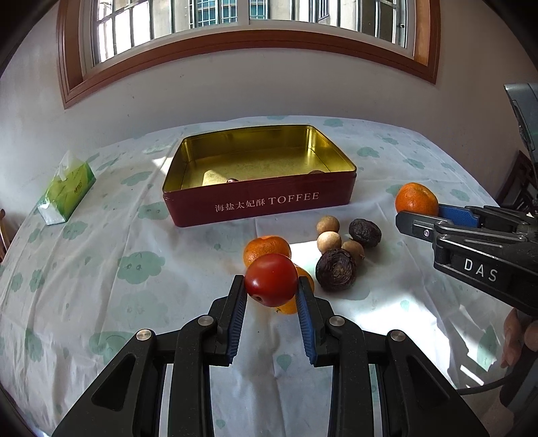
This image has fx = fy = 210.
[request] how far away is the red tomato from the camera in this shot
Use m.
[reply] 0.106
[request] Let me know whether the red tomato exceeds 0.04 metres in width. Yes or no?
[reply] No
[request] Give an estimate of the distance between the small dark purple fruit near column 335, row 267 and the red tomato near column 271, row 276. Use m.
[reply] 0.086
[request] Distance of the small dark purple fruit near column 335, row 267 from the lens? Use m.
[reply] 0.171
